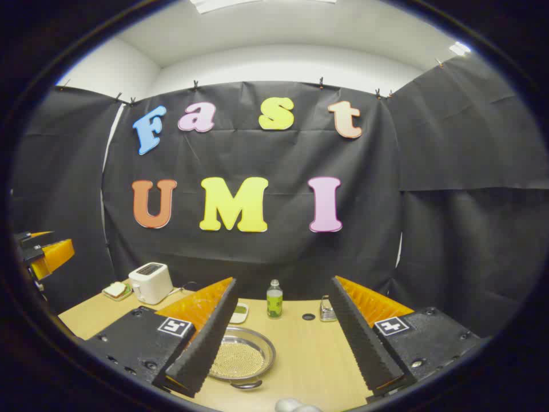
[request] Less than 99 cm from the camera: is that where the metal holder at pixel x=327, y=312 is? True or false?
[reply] True.
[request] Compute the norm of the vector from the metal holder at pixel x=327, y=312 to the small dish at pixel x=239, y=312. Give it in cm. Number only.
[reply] 36.7
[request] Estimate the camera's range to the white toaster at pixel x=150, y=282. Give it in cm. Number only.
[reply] 59.3
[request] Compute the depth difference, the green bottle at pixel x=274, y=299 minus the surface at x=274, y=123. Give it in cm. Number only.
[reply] -30.1
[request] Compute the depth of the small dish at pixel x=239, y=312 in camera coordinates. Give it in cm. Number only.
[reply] 64.6
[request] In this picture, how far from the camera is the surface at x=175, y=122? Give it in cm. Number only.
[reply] 87.8
